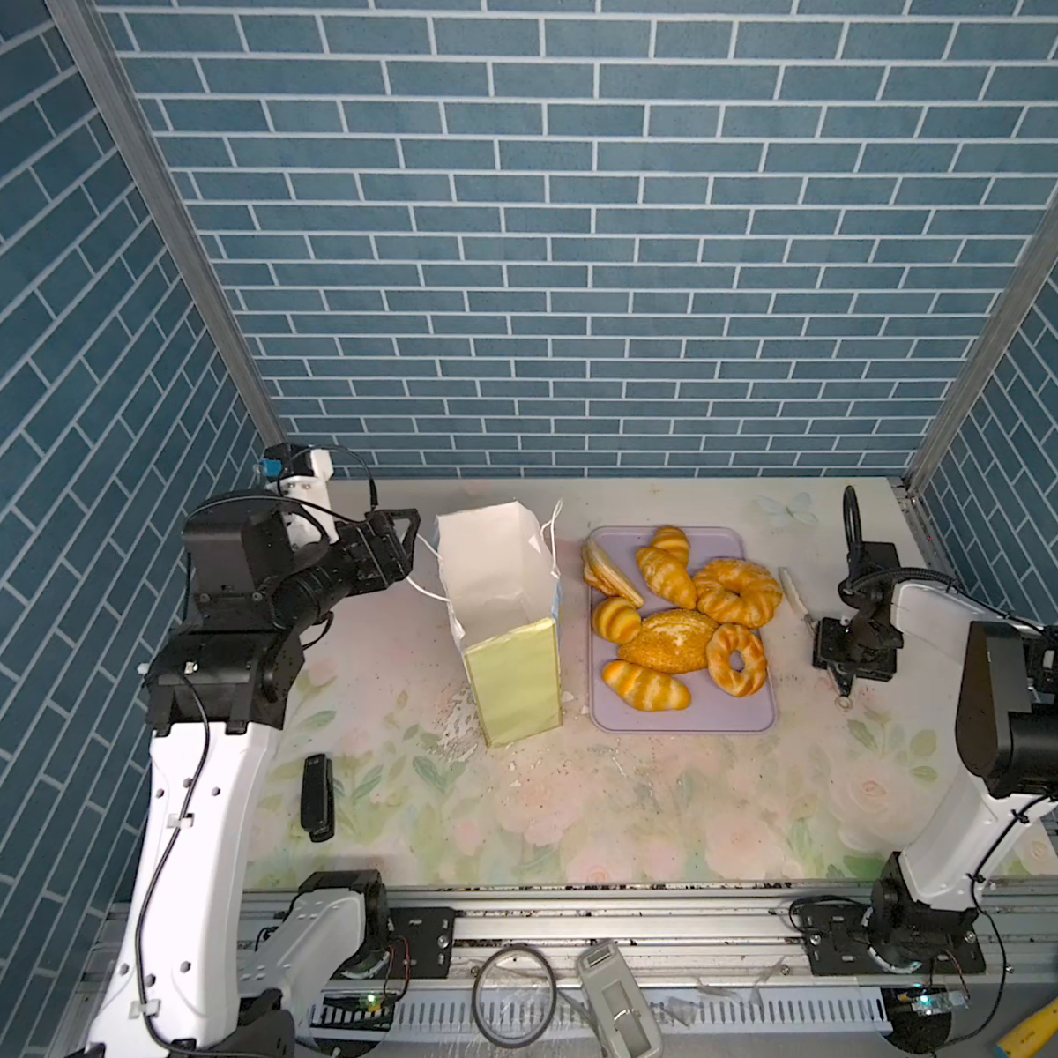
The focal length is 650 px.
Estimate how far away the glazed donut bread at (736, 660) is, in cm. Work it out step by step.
Edges: (720, 627), (753, 693)
Physical size ≈ 10.6 cm
Size in pixels = √((753 − 720)² + (693 − 627)²) = 74 px
Depth = focal length × physical size ÷ size in pixels = 650 × 10.6 ÷ 74 = 93.1 cm
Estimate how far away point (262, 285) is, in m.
0.969
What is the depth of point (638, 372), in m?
1.112
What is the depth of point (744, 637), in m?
0.975
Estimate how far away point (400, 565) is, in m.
0.596
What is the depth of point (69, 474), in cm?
72.2
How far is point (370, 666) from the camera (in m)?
0.990
